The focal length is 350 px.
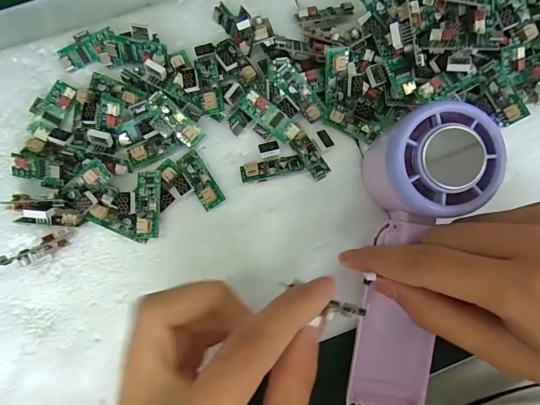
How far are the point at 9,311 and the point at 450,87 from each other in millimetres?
291

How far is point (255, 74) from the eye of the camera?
22.3cm

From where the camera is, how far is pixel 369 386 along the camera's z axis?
0.629 feet

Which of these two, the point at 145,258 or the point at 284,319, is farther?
the point at 145,258

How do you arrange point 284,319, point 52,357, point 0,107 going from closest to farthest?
1. point 284,319
2. point 52,357
3. point 0,107

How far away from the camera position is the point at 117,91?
22.6cm

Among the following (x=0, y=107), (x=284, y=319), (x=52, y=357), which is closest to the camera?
(x=284, y=319)

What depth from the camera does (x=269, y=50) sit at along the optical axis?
8.79 inches

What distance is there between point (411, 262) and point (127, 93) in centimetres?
19.3

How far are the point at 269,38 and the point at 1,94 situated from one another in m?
0.18

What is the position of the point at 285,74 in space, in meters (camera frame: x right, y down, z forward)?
(0.009, -0.077, 0.209)

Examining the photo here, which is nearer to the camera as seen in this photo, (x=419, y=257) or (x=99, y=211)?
(x=419, y=257)

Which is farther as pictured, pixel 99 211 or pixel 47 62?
pixel 47 62

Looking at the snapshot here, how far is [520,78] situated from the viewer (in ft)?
0.69

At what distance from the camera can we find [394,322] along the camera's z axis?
0.634 feet

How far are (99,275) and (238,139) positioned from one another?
119mm

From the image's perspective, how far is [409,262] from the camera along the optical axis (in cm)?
15.9

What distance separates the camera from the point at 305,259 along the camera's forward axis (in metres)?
0.21

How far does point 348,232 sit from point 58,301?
17.8 cm

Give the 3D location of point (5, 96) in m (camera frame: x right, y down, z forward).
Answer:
(-0.175, -0.070, 0.231)

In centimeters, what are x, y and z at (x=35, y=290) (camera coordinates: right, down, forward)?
(-13.9, 5.2, 20.8)

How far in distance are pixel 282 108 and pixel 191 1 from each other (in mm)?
110

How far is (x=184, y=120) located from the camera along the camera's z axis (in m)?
0.22
